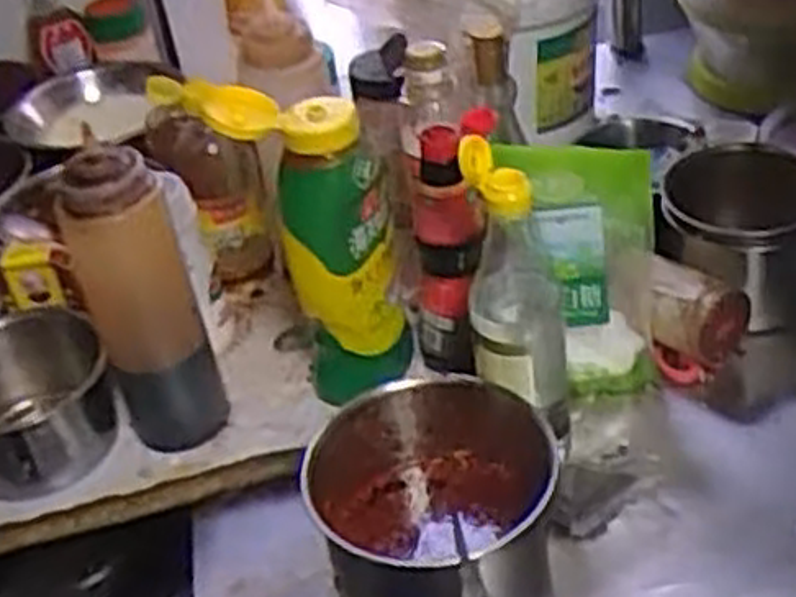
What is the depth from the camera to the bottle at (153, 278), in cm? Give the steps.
Edge pixels: (92, 140), (182, 452)
True span parallel to the image plane: about 22.6 cm
Span in pixels = sqrt((182 - 92)^2 + (452 - 140)^2) = 325 px
Focal length: about 1150 px
Depth = focal length * true span / span in pixels = 1150 * 22.6 / 325 = 80.0 cm
